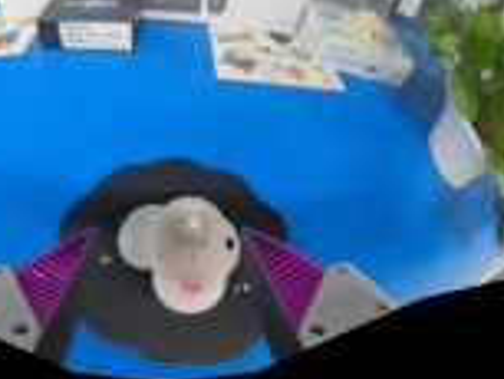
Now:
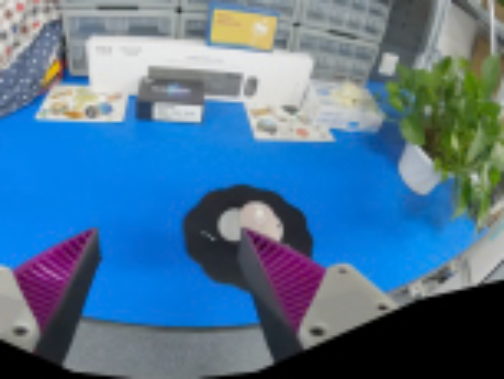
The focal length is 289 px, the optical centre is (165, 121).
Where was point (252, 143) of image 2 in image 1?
[213, 84]
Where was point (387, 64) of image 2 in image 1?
[408, 3]
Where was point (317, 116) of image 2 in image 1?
[321, 51]
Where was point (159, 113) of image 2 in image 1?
[68, 37]
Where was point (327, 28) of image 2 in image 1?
out of view
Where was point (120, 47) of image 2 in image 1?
out of view
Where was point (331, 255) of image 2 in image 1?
hidden
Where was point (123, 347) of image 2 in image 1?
hidden
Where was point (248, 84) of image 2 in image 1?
out of view
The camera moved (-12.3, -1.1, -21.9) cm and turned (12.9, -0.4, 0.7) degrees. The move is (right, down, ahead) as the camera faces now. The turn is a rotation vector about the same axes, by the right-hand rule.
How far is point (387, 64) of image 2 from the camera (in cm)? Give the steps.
In image 1: (408, 3)
Lens distortion: too large to triangulate
Estimated depth ≈ 81.1 cm
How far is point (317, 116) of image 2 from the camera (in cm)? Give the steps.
In image 1: (321, 51)
Lens distortion: too large to triangulate
Estimated depth ≈ 62.6 cm
